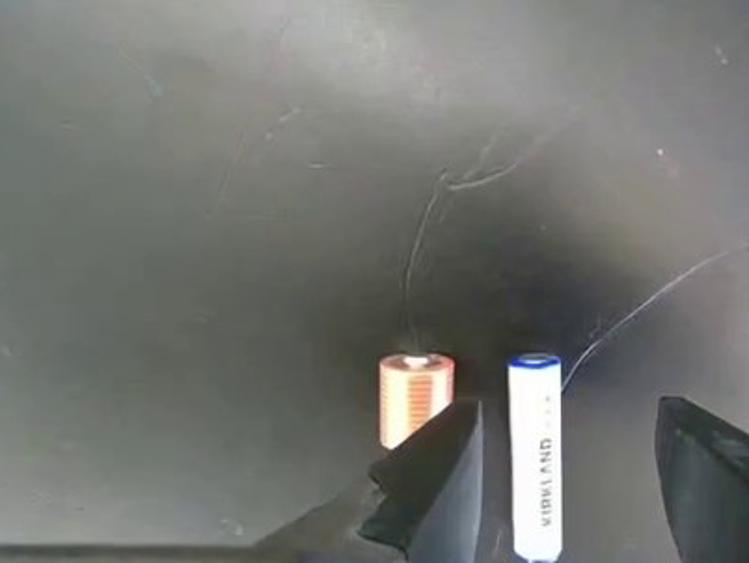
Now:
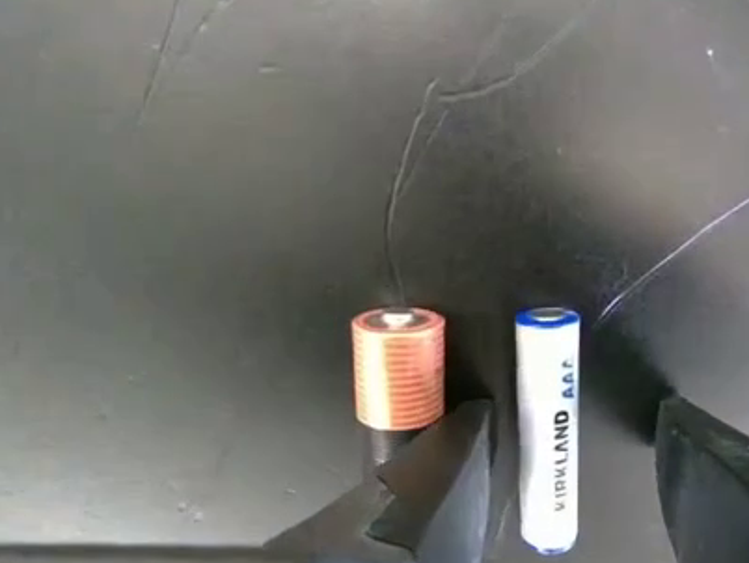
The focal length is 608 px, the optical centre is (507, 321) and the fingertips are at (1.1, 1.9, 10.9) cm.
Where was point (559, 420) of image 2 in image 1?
[544, 446]
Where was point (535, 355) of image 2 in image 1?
[523, 391]
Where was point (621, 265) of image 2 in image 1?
[595, 318]
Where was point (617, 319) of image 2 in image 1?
[594, 362]
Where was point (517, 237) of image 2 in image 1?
[511, 296]
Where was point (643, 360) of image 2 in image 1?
[618, 394]
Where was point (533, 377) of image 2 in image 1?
[522, 409]
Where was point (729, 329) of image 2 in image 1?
[686, 367]
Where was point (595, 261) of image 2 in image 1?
[574, 315]
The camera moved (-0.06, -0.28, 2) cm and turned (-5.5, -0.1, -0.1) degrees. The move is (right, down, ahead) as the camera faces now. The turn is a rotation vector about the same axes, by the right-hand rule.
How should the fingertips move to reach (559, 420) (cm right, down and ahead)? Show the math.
In image 1: (544, 446)
Lens distortion: small
Without the rotation = (544, 446) rotated by (5.5, 0.1, 0.1) degrees = (544, 386)
Shift in y = 386 - 420 = -34 px
Pixels from centre = 386 - 321 = 65 px
Depth = (focal length * move down - pixels from centre * move ahead) / shift = (608 * (-0.28) - 65 * 2) / (-34) = (-170.24 - 130) / (-34) = -300.24 / (-34) = 8.8 cm
Right of the camera = (x - centre x) * depth / focal length = (559 - 507) * 8.8 / 608 = 0.8 cm
Down from the camera = (y - centre y) * depth / focal length = (420 - 321) * 8.8 / 608 = 1.4 cm
Offset = (right, down, depth) - fingertips = (0.8, 1.4, 8.8) - (1.1, 1.9, 10.9) = (-0.3, -0.5, -2.1) cm
If I closed now, would that point be between the fingertips? maybe
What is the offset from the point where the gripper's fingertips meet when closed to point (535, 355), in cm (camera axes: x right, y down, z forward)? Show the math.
In image 1: (523, 391)
Lens distortion: small
Without the rotation = (523, 391) rotated by (5.5, 0.1, 0.1) degrees = (524, 332)
Shift in y = 332 - 355 = -23 px
Pixels from centre = 332 - 321 = 11 px
Depth = (focal length * move down - pixels from centre * move ahead) / shift = (608 * (-0.28) - 11 * 2) / (-23) = (-170.24 - 22) / (-23) = -192.24 / (-23) = 8.4 cm
Right of the camera = (x - centre x) * depth / focal length = (535 - 507) * 8.4 / 608 = 0.4 cm
Down from the camera = (y - centre y) * depth / focal length = (355 - 321) * 8.4 / 608 = 0.5 cm
Offset = (right, down, depth) - fingertips = (0.4, 0.5, 8.4) - (1.1, 1.9, 10.9) = (-0.7, -1.4, -2.5) cm
If I closed now, would that point be between the fingertips? no
